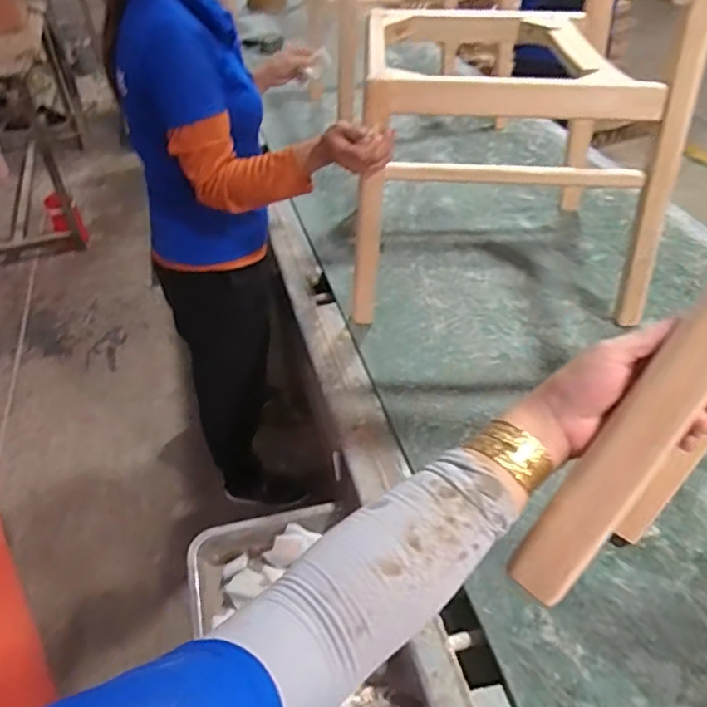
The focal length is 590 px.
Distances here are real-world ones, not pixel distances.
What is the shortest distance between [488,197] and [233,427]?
34.46 inches

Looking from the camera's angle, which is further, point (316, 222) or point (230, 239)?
point (316, 222)

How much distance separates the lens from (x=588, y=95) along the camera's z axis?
0.88m

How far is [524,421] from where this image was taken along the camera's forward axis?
0.42 meters

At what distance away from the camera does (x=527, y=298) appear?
1.21 m

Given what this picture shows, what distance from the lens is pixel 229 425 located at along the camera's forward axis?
1.45 meters

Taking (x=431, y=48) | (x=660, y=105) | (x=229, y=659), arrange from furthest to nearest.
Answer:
(x=431, y=48), (x=660, y=105), (x=229, y=659)

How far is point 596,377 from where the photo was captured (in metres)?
0.41

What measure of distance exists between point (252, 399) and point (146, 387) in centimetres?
86.3

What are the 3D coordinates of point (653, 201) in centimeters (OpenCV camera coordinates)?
(47.3, -24.2, 96.6)

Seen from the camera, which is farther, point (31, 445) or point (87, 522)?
point (31, 445)

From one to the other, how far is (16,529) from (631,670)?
1.59 m

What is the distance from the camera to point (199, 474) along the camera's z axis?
1.75 metres

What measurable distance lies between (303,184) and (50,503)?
4.365 feet

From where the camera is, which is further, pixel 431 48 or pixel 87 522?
pixel 431 48

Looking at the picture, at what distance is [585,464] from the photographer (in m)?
0.41

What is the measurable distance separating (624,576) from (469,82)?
0.70m

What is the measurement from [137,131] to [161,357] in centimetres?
124.6

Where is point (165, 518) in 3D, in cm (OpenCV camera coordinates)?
(-53.6, 47.1, 165.3)

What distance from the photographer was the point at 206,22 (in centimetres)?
93.3

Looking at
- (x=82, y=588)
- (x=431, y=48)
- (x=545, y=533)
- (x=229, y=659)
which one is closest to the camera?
(x=229, y=659)

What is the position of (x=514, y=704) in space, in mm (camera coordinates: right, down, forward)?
(171, 376, 651)

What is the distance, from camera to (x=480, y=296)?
1.21m
